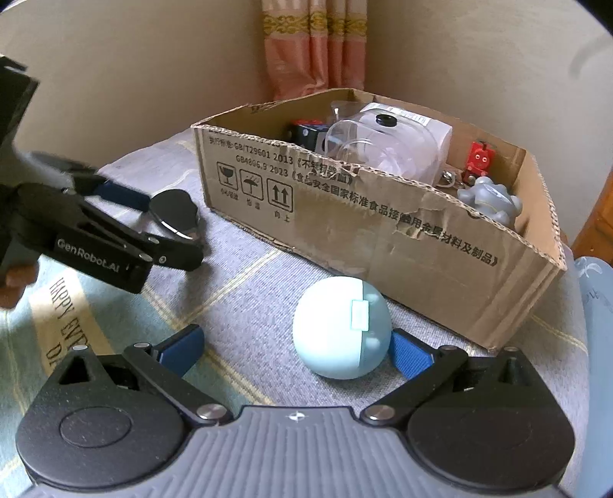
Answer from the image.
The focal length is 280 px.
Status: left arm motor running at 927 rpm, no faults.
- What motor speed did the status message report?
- The left arm motor was reported at 927 rpm.
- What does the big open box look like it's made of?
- Corrugated cardboard
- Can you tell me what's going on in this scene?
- A black gripper with blue fingertips is reaching toward a pale round object on a striped fabric surface. Behind it is an open box holding a few small items, including a clear plastic container. On the left, another black gripper is near a round black object, and a pink curtain hangs in the background.
- the depth at the red toy at (x=479, y=159), in centimeters?
- Depth: 24cm.
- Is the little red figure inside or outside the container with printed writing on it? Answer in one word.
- Inside
- nearer the camera? the grey toy at (x=488, y=199) or the spot at (x=499, y=321)
- The closer one is the spot at (x=499, y=321).
